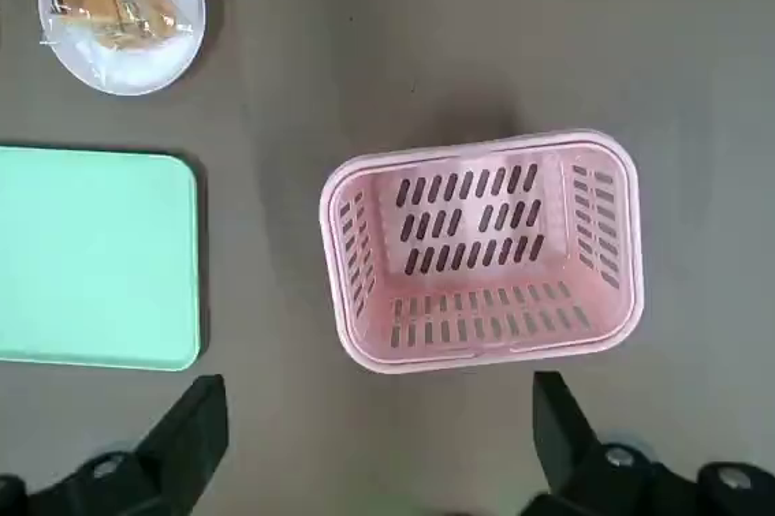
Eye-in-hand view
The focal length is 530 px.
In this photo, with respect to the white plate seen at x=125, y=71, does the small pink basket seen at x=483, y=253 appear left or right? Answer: right
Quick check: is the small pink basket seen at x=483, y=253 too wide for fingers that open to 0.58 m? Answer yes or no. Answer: no
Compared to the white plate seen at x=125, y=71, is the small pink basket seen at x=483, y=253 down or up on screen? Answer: down
